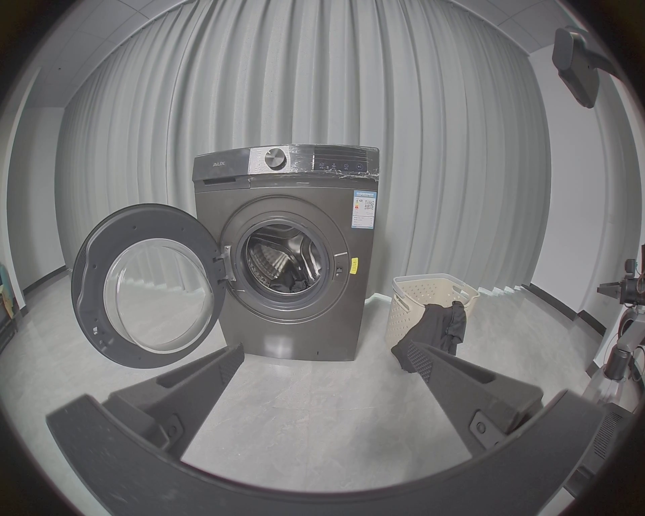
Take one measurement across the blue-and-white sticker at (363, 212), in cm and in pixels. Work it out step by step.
Real span ≈ 11.1 cm
Edge pixels: (362, 228), (365, 190)
Apparent span = √((365 - 362)² + (228 - 190)²) = 38 px
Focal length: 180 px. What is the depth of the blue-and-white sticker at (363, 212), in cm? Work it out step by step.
Depth = focal length × real span / apparent span = 180 × 11.1 / 38 = 52.6 cm
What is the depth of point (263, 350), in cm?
70.5
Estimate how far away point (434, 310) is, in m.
0.542
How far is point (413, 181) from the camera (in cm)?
95.7
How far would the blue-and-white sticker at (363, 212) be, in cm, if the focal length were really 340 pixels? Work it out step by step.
Depth = focal length × real span / apparent span = 340 × 11.1 / 38 = 99.3 cm
